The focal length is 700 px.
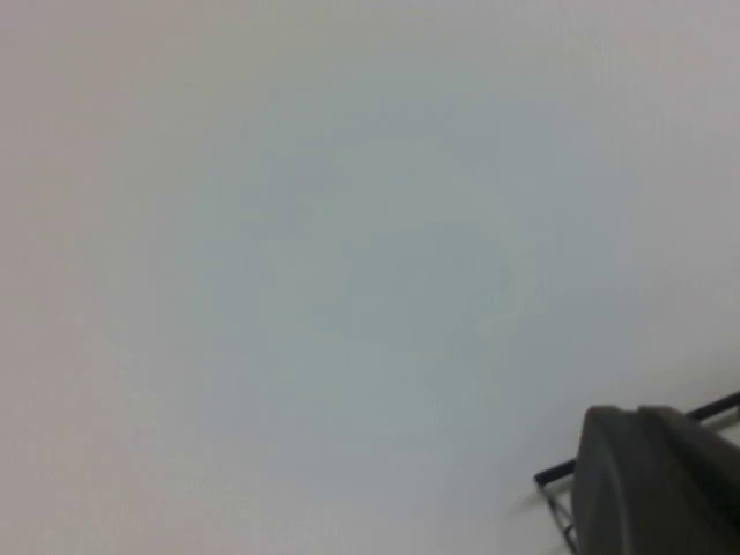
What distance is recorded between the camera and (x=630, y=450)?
0.308 feet

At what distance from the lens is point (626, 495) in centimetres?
8.5

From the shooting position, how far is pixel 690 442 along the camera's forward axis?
0.098 m

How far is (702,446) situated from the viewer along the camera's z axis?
9.7cm

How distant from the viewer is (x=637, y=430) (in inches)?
3.94

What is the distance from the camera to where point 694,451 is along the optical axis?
3.74 inches
